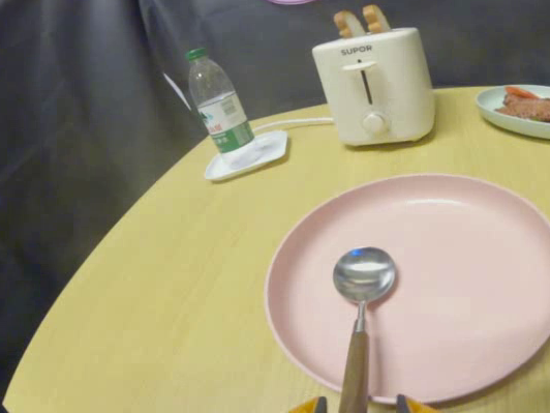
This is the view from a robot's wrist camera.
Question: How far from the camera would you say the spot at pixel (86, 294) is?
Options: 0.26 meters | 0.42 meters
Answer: 0.42 meters

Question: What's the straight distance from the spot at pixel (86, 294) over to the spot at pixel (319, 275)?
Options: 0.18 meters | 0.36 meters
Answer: 0.36 meters

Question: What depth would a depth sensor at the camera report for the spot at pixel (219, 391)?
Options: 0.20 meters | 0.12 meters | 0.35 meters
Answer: 0.20 meters

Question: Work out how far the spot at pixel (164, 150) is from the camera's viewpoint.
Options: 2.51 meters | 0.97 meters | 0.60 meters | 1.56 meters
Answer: 0.97 meters

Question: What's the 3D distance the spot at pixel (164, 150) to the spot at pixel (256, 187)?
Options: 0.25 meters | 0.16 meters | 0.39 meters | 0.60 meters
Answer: 0.60 meters

